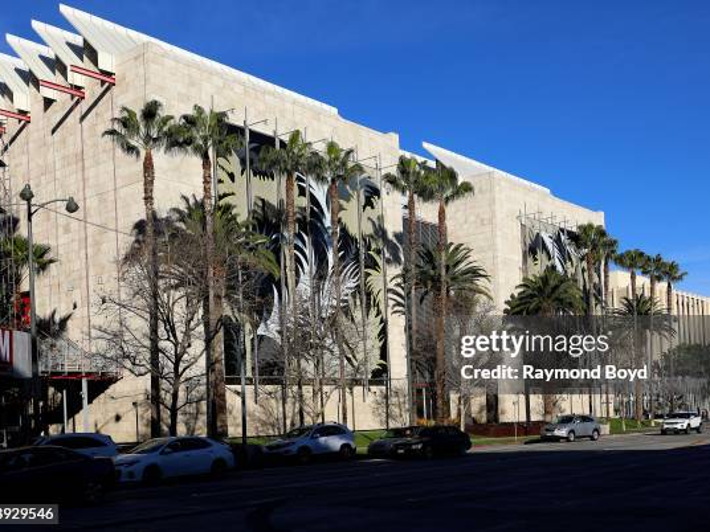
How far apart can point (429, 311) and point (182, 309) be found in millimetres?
29859

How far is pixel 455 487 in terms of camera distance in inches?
884

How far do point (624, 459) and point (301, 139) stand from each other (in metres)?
34.4

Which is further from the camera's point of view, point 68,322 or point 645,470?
point 68,322

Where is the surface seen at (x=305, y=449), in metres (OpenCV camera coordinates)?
(-1.95, 7.19, 36.98)

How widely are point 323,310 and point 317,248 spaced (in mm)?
6667

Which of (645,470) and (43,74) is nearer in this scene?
(645,470)

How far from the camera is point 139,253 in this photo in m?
47.1

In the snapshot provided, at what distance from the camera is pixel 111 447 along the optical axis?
29.0 m

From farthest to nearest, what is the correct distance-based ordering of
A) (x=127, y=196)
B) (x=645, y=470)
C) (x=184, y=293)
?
(x=127, y=196), (x=184, y=293), (x=645, y=470)

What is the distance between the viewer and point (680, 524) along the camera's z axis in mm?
14846

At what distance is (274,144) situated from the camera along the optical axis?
60.0 m

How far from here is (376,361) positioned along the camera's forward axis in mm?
66358

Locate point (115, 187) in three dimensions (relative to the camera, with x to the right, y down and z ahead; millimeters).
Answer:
(-13632, -4495, 53977)

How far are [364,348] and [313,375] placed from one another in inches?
155

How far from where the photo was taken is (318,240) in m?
62.1

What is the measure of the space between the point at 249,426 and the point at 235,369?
340 centimetres

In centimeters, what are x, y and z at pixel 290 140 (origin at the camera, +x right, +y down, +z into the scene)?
(-353, -688, 5185)

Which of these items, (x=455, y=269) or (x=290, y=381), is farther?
(x=455, y=269)

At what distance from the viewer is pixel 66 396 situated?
53.6 meters

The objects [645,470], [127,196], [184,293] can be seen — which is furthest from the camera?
[127,196]

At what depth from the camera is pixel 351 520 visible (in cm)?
1614

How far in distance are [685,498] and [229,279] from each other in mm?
31117
